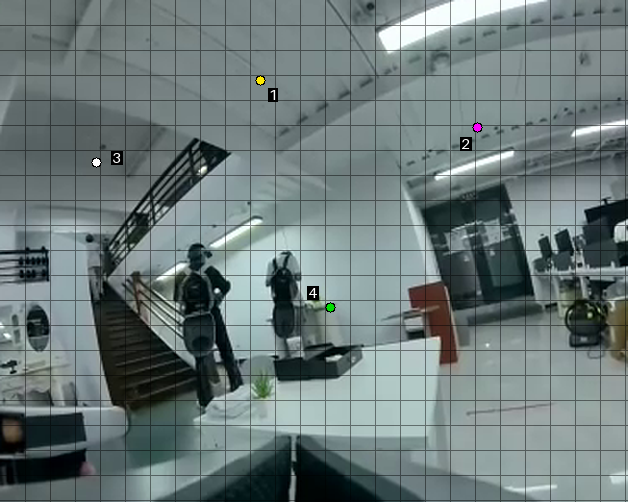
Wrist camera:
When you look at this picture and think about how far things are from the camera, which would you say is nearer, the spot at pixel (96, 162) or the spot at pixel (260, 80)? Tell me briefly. The spot at pixel (260, 80) is closer to the camera.
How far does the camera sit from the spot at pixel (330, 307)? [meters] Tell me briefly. The depth is 3.41 meters.
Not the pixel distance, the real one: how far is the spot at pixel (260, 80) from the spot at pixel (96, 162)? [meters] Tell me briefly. About 6.00 meters apart.
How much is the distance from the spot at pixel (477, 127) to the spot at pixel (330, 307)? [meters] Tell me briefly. About 3.31 meters, straight-line.
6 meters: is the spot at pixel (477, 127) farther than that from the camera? No
